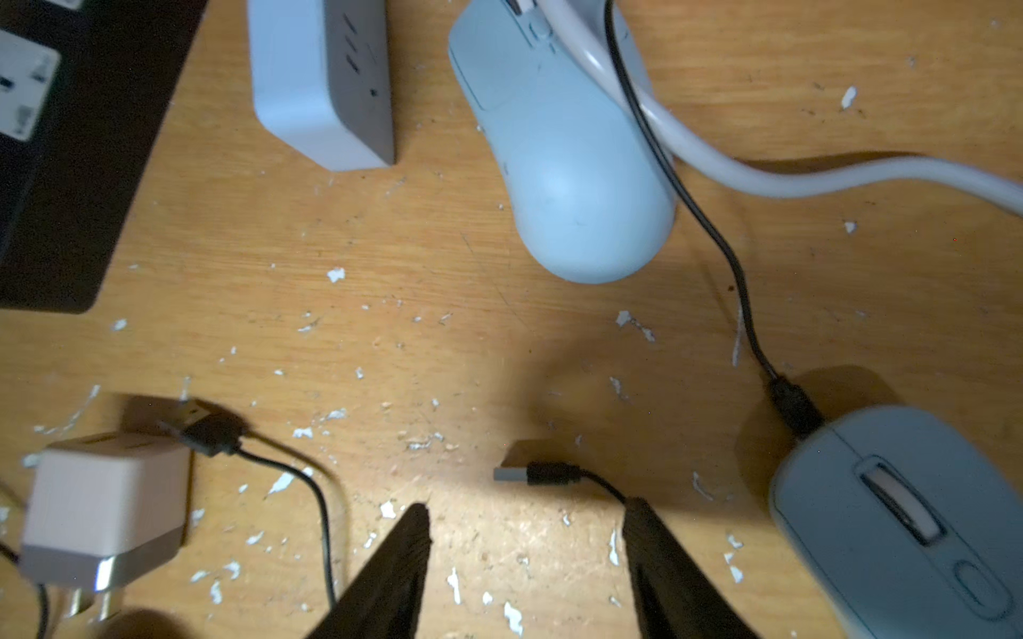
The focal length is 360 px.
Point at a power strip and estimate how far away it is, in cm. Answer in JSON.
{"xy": [317, 43], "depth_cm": 10.6}
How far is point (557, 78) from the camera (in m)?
0.11
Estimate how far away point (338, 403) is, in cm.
14.7
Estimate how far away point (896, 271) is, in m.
0.13
